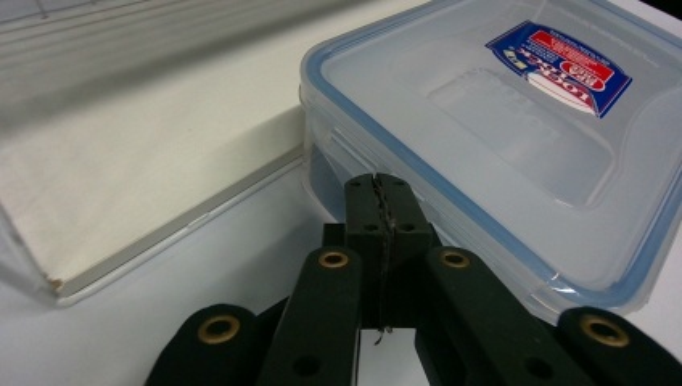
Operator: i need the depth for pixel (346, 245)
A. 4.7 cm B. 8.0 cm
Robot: B
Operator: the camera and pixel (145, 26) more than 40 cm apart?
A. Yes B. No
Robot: B
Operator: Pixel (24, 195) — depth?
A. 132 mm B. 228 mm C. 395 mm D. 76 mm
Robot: A
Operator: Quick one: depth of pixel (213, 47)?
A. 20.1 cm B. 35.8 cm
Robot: A
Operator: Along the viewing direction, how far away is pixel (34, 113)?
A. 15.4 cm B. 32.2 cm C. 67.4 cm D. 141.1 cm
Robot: A
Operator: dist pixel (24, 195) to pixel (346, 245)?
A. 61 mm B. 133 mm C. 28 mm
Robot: B
